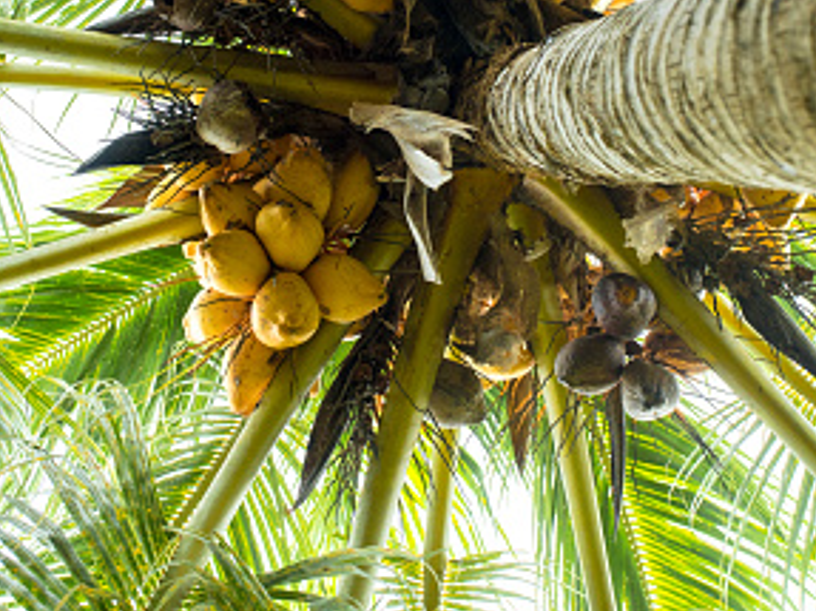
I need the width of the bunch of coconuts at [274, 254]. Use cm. 59
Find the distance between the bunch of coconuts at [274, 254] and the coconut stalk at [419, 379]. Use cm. 47
